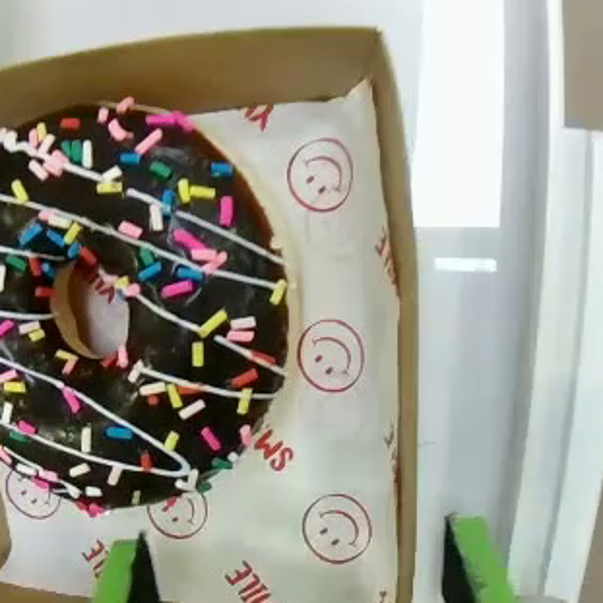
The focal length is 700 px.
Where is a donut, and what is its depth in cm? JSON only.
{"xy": [111, 194], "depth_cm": 13.7}
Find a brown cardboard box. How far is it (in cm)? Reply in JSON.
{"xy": [280, 64], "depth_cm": 14.5}
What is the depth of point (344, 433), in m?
0.173
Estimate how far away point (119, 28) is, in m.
0.170
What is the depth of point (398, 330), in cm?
16.6
